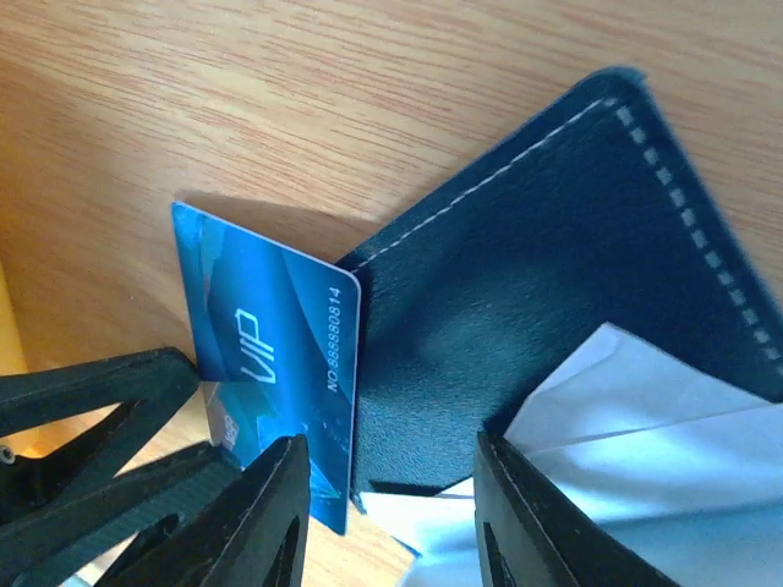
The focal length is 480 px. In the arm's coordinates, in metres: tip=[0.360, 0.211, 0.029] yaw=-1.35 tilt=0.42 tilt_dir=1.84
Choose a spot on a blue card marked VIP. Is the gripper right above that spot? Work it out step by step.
Blue card marked VIP: at (273, 311)
Going straight down, the gripper lands at: (418, 413)
Offset right in the image ~ -0.035 m
Offset up in the image ~ 0.019 m
Image right, in the arm's axes = (cos(yaw), sin(yaw)) = (cos(-1.35), sin(-1.35)) = (0.219, -0.976)
Image up, in the arm's axes = (-sin(yaw), cos(yaw)) = (0.976, 0.219)
Move = offset right * image right + offset up * image up = -0.035 * (0.219, -0.976) + 0.019 * (0.976, 0.219) = (0.011, 0.038) m
New position = tip + move = (0.360, 0.211) + (0.011, 0.038) = (0.371, 0.249) m
Length of the move = sqrt(0.011**2 + 0.038**2) = 0.040 m
Lined up (within 0.02 m)? 0.040 >= 0.02, so no
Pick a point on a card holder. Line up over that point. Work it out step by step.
Card holder: at (582, 225)
Going straight down, the gripper lands at: (418, 413)
Offset right in the image ~ 0.027 m
Offset up in the image ~ 0.048 m
Image right, in the arm's axes = (cos(yaw), sin(yaw)) = (cos(-1.35), sin(-1.35)) = (0.219, -0.976)
Image up, in the arm's axes = (-sin(yaw), cos(yaw)) = (0.976, 0.219)
Move = offset right * image right + offset up * image up = 0.027 * (0.219, -0.976) + 0.048 * (0.976, 0.219) = (0.053, -0.016) m
New position = tip + move = (0.360, 0.211) + (0.053, -0.016) = (0.413, 0.195) m
Length of the move = sqrt(0.053**2 + (-0.016)**2) = 0.055 m
Lined up to begin with (within 0.02 m)? 0.055 >= 0.02, so no
